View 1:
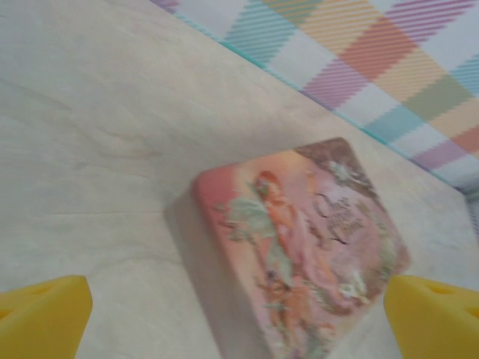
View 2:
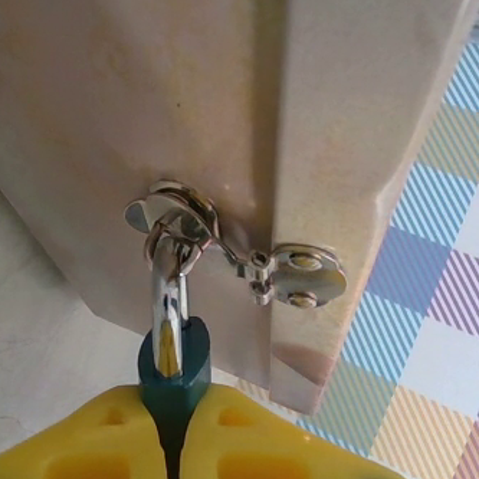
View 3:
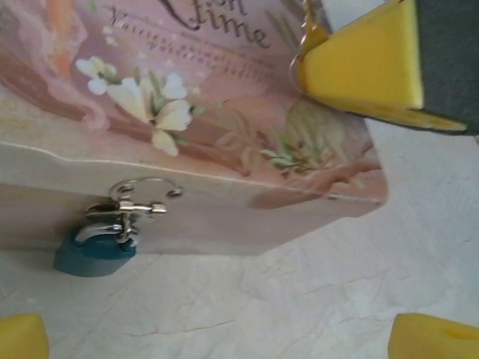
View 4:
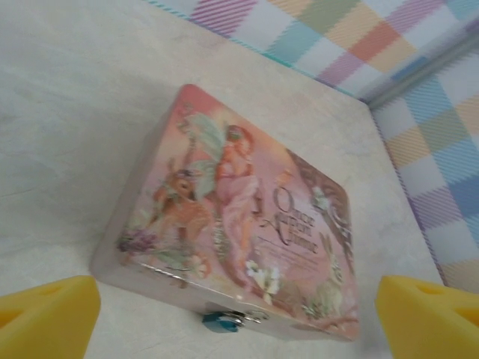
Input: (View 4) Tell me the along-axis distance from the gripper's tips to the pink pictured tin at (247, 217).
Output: 5.8 inches
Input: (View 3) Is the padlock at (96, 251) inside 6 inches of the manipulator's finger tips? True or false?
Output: true
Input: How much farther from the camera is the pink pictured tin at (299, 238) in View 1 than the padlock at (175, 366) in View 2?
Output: 7.4 inches
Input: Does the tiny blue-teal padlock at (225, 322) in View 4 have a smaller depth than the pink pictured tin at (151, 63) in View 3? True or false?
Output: false
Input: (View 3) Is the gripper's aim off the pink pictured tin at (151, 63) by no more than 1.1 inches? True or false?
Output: false
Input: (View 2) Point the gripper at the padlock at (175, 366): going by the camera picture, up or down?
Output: up
